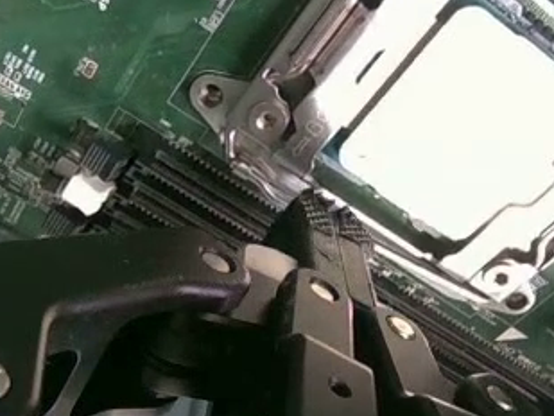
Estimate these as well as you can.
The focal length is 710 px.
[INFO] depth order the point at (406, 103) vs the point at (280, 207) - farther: the point at (280, 207)
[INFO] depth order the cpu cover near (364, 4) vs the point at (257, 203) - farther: the point at (257, 203)
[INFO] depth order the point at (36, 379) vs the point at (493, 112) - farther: the point at (493, 112)
